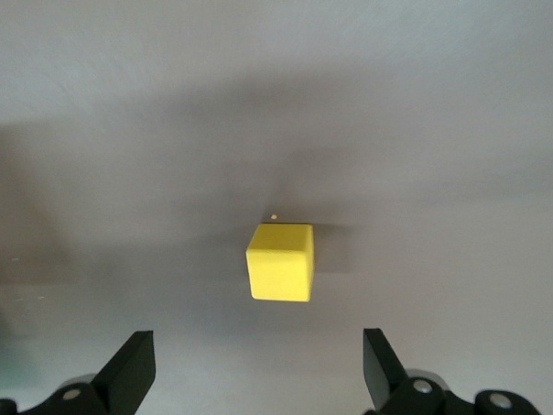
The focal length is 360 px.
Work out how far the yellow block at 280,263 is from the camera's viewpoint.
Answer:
28.1 cm
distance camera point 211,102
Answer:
29.1 cm
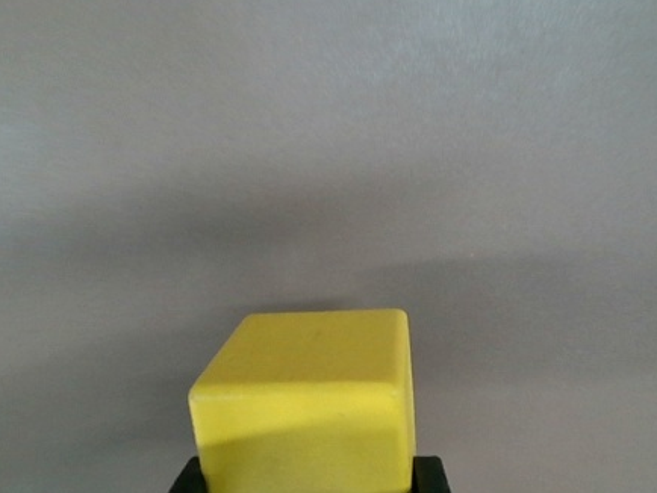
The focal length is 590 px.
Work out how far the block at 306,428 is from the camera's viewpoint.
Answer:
12.6 cm
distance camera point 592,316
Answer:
21.3 cm
